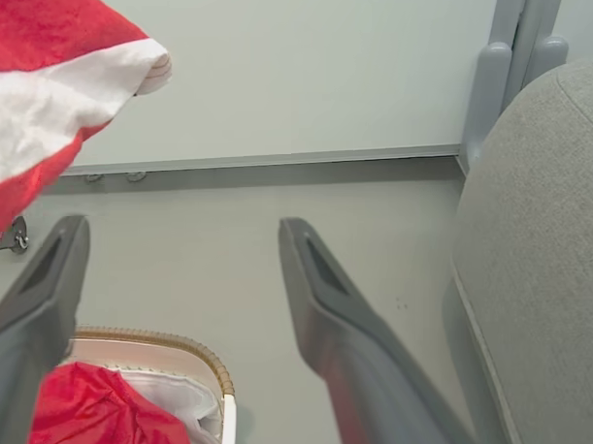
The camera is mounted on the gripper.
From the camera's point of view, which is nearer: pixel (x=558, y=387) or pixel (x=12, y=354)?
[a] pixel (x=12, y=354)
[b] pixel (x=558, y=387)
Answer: [a]
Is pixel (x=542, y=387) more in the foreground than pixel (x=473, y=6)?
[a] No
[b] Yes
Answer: [b]
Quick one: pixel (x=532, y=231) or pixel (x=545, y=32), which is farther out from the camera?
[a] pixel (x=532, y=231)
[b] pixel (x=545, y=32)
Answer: [b]
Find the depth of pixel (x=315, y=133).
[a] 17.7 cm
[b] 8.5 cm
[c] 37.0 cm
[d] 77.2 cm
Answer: [d]
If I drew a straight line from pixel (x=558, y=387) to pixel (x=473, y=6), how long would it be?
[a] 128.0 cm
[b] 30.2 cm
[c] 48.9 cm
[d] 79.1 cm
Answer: [c]
